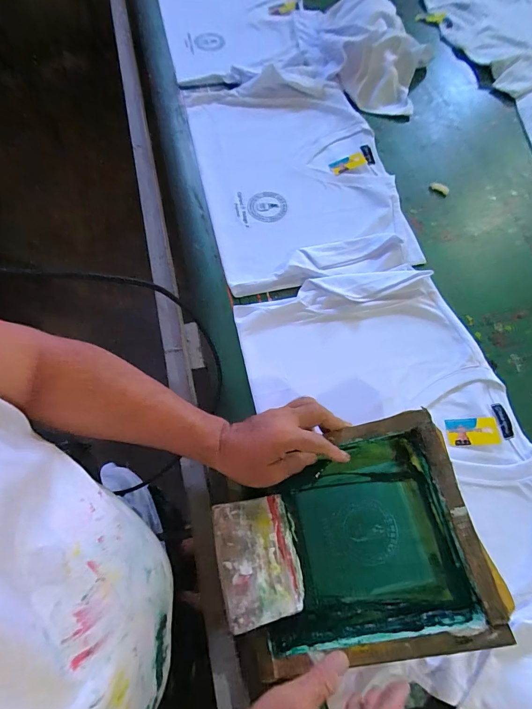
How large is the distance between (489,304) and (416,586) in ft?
1.498

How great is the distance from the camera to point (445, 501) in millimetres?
407

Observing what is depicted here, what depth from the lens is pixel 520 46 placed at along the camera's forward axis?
868 mm

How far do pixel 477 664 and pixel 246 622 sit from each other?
27.1 centimetres

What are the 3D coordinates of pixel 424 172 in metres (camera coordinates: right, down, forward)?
(0.317, -0.364, 0.733)

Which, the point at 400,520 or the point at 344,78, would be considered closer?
the point at 400,520

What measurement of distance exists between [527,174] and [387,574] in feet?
2.596

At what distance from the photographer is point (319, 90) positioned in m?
0.809

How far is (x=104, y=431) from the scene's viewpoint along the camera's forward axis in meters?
0.404

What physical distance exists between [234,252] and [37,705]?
58.8 centimetres

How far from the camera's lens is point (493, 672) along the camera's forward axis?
1.346 ft

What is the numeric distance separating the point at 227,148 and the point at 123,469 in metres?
0.651

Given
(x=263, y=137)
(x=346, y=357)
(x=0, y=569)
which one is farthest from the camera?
(x=263, y=137)

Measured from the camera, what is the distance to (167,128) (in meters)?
0.819

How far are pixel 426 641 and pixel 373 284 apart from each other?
1.550 feet

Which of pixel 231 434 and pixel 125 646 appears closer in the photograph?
pixel 125 646

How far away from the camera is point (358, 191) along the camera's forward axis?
2.292 ft

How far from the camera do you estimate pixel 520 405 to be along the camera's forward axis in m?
0.552

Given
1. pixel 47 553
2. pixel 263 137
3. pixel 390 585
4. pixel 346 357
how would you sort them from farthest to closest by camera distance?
pixel 263 137 → pixel 346 357 → pixel 390 585 → pixel 47 553

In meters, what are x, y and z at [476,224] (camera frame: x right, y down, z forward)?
(0.394, -0.245, 0.688)

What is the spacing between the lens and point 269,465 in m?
0.420

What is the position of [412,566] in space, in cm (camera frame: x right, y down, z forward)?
(17.1, 24.7, 42.7)

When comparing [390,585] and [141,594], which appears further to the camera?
[390,585]
